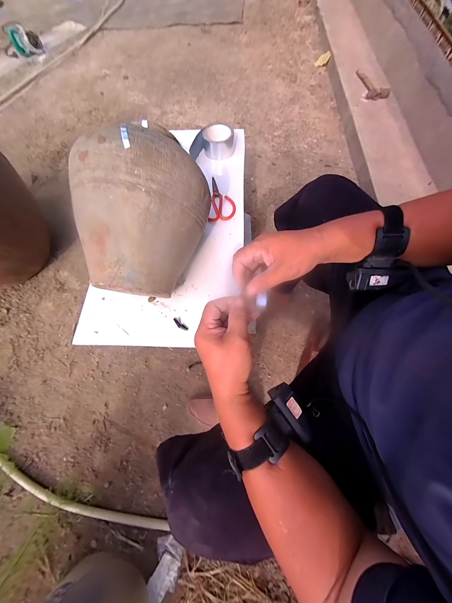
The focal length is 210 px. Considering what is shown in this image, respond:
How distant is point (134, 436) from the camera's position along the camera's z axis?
0.691 m

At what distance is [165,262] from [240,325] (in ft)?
0.622

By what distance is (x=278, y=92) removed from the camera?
4.220 ft

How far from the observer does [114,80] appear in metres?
1.468

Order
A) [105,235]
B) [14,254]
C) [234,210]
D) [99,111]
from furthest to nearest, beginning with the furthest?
[99,111], [14,254], [234,210], [105,235]

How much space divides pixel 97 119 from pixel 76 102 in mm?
243

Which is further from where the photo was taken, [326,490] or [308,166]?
[308,166]

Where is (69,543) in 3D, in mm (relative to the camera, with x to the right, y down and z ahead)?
(-451, 696, 597)

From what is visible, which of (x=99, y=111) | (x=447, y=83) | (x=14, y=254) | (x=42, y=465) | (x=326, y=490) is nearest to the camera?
(x=326, y=490)

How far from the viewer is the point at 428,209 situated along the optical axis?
0.246m

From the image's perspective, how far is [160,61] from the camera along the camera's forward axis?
155.3cm

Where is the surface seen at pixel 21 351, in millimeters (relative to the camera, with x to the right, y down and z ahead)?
(-783, 193, 795)

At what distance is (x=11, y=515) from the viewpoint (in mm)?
619

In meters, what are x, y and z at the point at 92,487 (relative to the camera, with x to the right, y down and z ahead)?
(-0.409, 0.571, 0.636)

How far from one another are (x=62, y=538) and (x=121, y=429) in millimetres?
301

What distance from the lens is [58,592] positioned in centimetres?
47.3

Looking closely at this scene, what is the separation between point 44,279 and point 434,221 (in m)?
1.235

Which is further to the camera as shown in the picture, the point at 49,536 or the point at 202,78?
the point at 202,78

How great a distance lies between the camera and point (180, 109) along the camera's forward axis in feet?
4.228

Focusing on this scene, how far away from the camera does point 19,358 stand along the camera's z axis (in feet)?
2.579

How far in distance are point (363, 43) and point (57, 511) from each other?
269.1cm

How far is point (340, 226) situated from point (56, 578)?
110.5 centimetres

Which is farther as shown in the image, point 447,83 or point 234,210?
point 447,83
